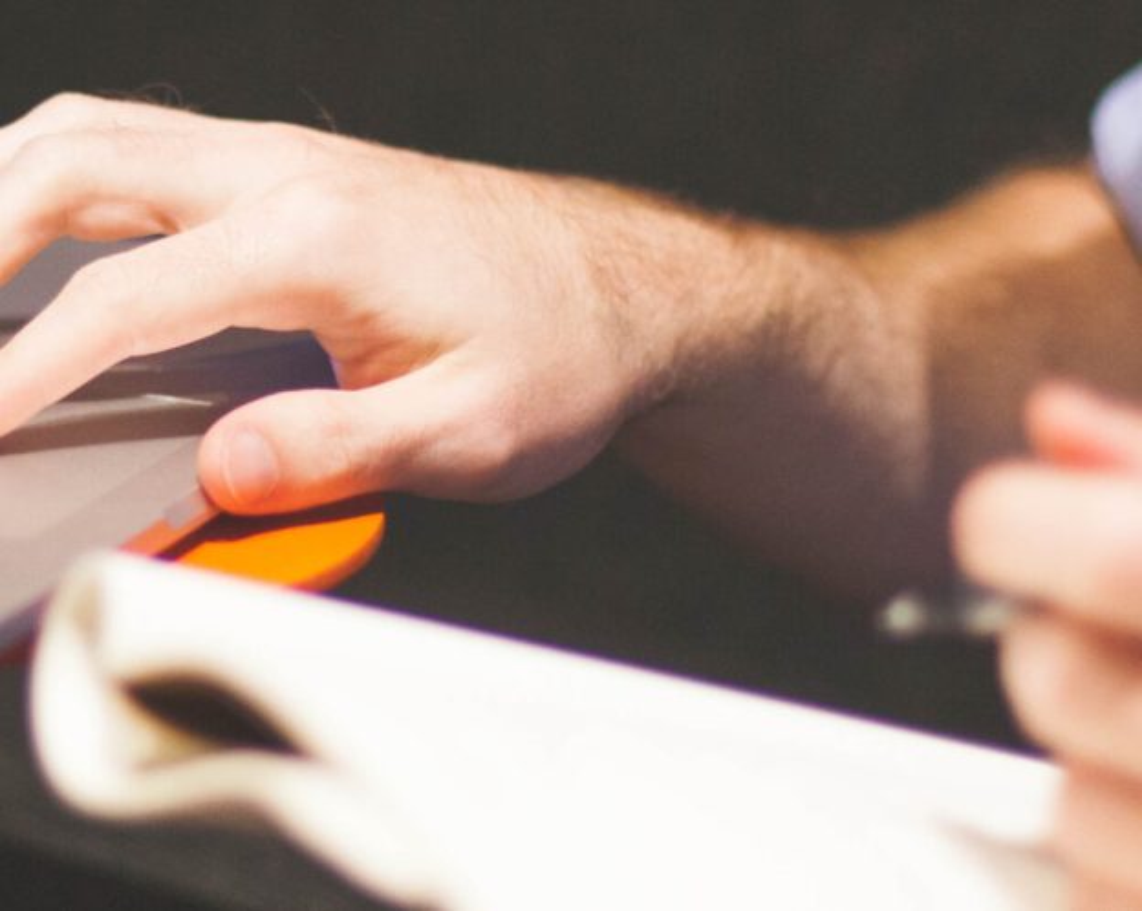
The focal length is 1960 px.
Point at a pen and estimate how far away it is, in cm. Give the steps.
Pixel: (947, 613)
Opposite edges: (875, 619), (1027, 608)
Apparent span = √((1027 − 875)² + (619 − 608)²) = 152 px
Physical span ≈ 2.8 cm
Distance from the camera = focal length × physical span ÷ apparent span = 1960 × 2.8 ÷ 152 = 36.1 cm
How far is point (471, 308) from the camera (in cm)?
23.8
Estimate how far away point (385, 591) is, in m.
0.38
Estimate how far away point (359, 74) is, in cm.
37.8
